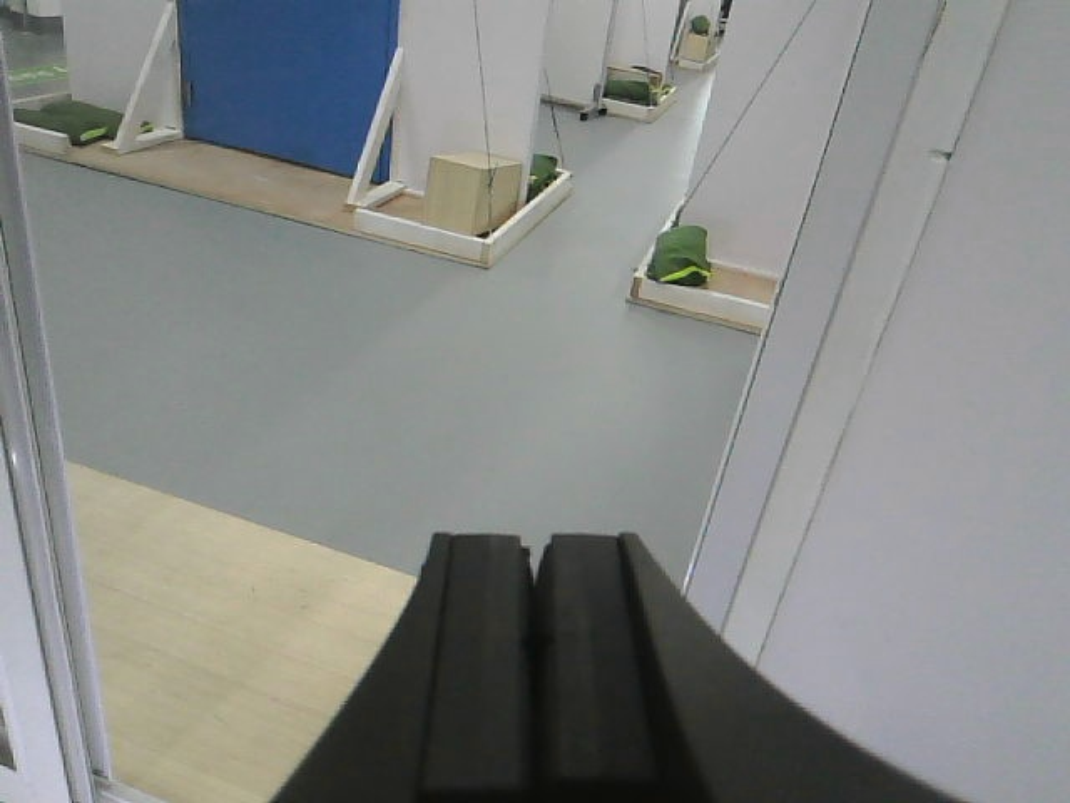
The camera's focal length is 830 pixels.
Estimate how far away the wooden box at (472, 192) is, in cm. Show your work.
True size ≈ 30.1 cm
Edge pixels: (464, 234), (480, 153)
Size in the image = √((480 - 464)² + (234 - 153)²) = 83 px
Depth = focal length · true size / size in the image = 830 · 30.1 / 83 = 301.0 cm
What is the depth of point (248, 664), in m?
1.298
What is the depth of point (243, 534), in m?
1.549
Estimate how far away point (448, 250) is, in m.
2.915
